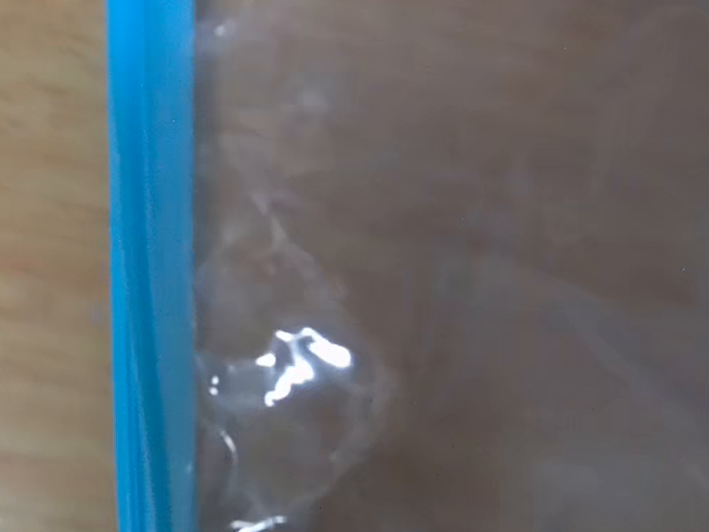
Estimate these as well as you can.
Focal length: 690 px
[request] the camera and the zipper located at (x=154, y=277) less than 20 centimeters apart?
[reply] Yep
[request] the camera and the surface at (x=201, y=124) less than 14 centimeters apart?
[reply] Yep
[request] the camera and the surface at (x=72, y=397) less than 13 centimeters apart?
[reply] Yep
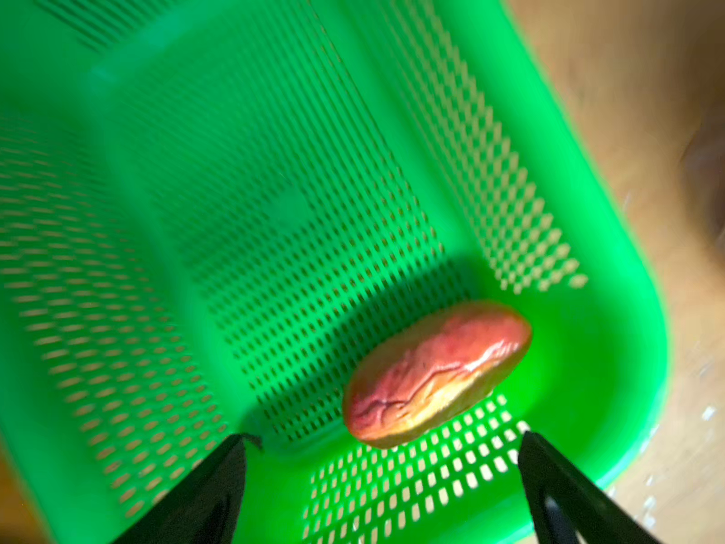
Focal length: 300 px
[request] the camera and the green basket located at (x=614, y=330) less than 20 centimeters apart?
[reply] Yep
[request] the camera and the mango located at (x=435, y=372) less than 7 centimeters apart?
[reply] Nope
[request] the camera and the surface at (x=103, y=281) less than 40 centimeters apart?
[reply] Yep
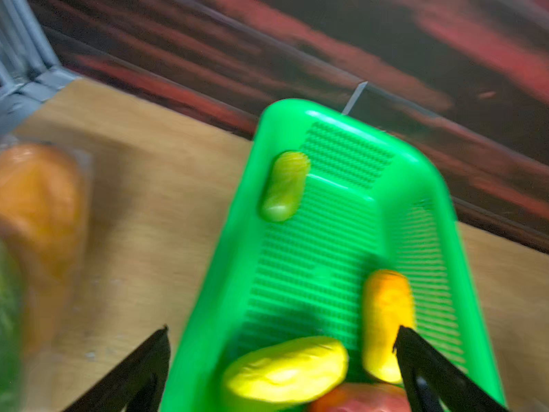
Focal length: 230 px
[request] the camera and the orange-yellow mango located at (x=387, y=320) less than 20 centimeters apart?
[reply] Nope
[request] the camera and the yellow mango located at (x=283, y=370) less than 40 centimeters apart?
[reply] Yep
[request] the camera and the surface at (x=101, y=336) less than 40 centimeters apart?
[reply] Yep
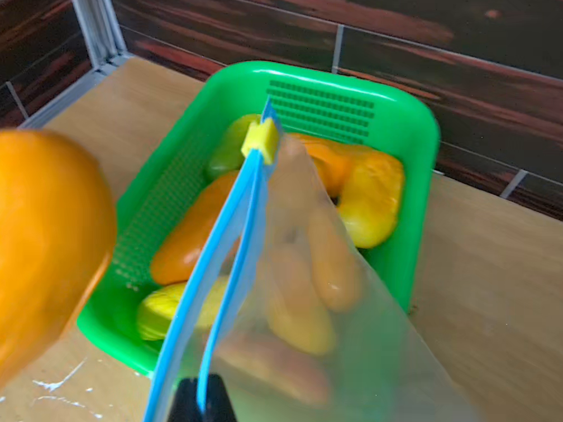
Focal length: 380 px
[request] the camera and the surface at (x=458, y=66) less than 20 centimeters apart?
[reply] Nope
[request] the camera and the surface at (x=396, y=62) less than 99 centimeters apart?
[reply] Yep
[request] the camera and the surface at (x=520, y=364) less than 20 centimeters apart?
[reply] Nope
